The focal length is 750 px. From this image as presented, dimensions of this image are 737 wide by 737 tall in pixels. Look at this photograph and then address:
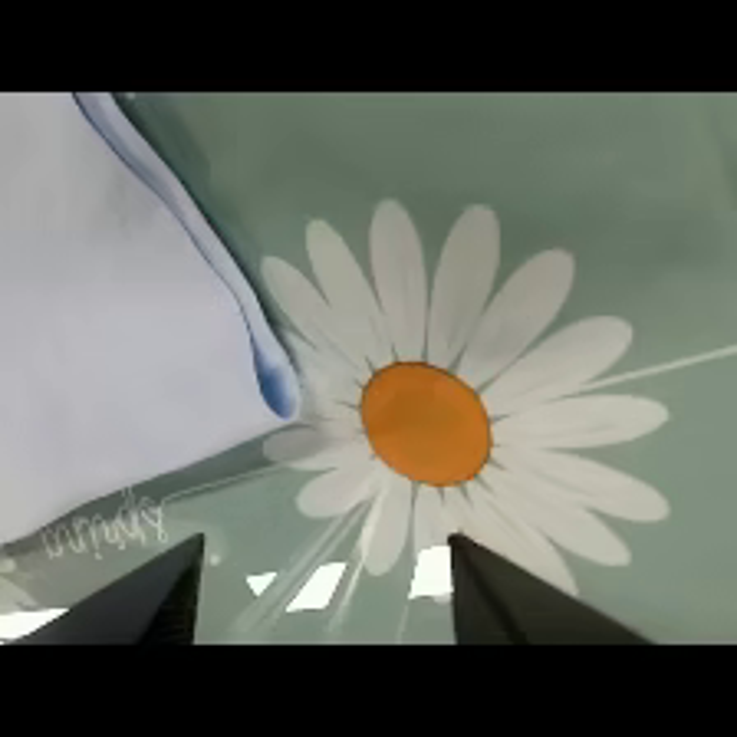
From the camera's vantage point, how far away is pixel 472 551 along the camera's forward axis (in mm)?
182

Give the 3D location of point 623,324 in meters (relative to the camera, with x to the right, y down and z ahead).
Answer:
(0.068, -0.019, 0.169)

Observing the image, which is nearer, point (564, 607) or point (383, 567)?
point (564, 607)

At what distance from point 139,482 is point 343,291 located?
0.130m

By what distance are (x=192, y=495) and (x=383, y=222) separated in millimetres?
136

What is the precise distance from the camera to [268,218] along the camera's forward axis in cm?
20.0

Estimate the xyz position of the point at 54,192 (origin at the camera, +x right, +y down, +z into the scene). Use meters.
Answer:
(-0.082, -0.067, 0.233)

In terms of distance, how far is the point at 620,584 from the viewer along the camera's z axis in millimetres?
206

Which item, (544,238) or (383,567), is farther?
(383,567)

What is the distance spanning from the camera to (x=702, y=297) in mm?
158

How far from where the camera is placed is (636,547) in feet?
0.647

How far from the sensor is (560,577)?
21.4 centimetres

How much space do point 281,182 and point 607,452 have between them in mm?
106

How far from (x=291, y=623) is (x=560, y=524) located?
0.123 meters

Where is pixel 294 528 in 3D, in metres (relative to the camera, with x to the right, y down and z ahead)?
(-0.009, 0.041, 0.259)

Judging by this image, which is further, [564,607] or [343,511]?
[343,511]

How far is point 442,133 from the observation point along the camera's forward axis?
0.545 feet

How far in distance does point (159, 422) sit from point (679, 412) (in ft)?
0.539

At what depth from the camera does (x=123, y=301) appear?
241 millimetres

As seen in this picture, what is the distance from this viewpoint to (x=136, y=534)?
30.8cm

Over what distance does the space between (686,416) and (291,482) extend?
12.2 centimetres
